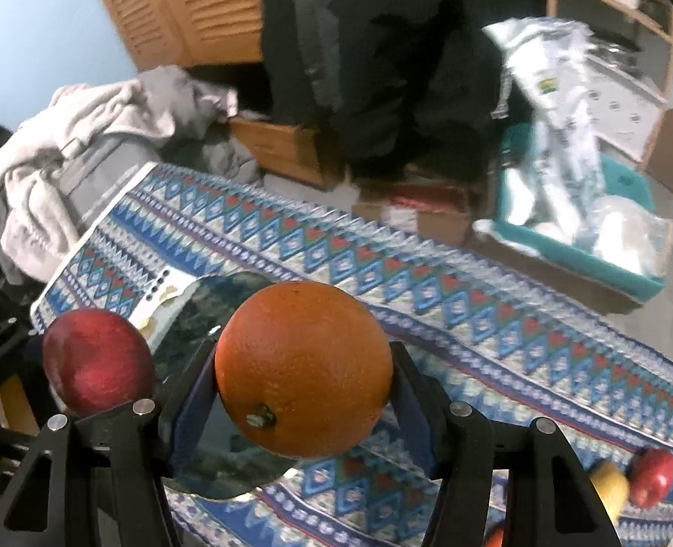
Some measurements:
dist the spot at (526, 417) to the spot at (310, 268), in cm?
About 30.0cm
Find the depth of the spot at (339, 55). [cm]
About 40.7cm
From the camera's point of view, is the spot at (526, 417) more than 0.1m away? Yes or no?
Yes
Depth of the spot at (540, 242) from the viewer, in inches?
About 14.9in
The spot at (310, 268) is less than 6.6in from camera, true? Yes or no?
No
